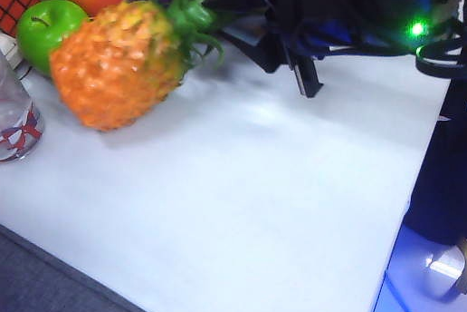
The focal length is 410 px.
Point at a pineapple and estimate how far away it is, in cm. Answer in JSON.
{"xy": [127, 57], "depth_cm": 34.5}
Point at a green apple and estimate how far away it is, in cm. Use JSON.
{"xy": [50, 20], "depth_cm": 41.9}
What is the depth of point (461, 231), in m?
0.975
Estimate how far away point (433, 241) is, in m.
1.057
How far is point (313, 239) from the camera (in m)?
0.344
